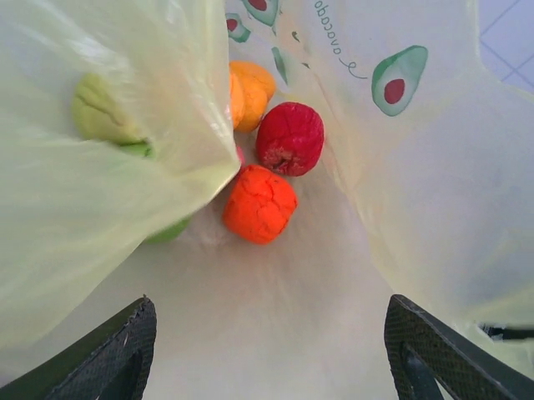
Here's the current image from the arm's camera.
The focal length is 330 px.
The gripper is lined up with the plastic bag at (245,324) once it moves 1.7 centimetres left and 12.2 centimetres down.
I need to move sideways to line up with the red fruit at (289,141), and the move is 1.8 centimetres right.
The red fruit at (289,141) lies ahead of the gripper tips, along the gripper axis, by 20.3 centimetres.
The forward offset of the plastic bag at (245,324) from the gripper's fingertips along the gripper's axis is 10.5 centimetres.
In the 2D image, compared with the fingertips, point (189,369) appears lower.
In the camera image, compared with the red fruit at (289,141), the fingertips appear lower.
